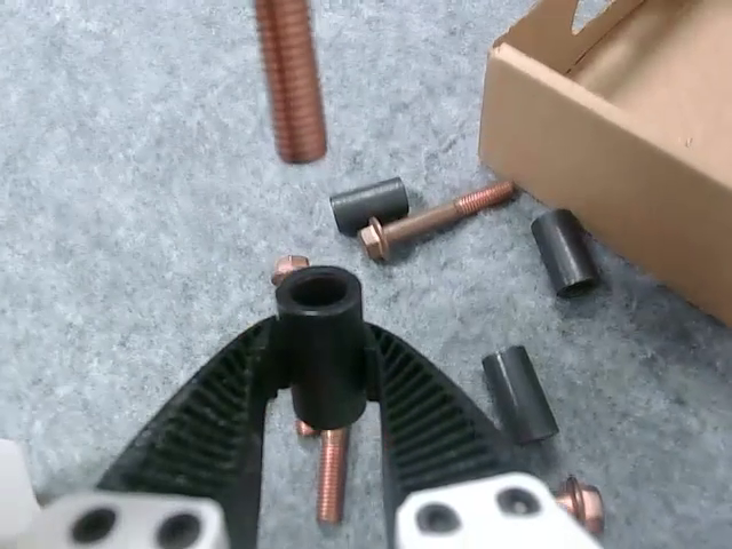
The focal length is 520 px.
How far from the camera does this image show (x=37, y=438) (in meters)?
0.228

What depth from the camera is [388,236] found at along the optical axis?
0.231 metres

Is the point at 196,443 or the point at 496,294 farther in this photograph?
the point at 496,294

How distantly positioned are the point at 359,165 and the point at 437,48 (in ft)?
0.278

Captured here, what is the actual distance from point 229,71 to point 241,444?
264 mm

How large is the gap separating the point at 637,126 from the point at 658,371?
0.093 meters

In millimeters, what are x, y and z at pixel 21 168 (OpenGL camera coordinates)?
(-192, 57, -297)

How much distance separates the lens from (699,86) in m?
0.253

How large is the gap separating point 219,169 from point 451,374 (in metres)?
0.158

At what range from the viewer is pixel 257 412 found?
0.105 metres

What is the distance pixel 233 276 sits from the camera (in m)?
0.246

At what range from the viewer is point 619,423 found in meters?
0.195

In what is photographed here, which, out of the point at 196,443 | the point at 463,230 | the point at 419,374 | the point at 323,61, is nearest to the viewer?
the point at 196,443

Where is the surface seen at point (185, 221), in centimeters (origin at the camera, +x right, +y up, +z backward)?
(-8.7, 2.4, -26.3)

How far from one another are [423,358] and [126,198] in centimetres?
21.8

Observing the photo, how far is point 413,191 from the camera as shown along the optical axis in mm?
251

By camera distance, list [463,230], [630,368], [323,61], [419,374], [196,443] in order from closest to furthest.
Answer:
1. [196,443]
2. [419,374]
3. [630,368]
4. [463,230]
5. [323,61]

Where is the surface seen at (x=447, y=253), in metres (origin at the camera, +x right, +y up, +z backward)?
(0.041, 0.007, -0.236)

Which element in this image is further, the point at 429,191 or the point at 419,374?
the point at 429,191

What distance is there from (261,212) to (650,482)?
0.198 metres

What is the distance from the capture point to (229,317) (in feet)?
0.782

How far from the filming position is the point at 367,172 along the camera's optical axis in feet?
0.857
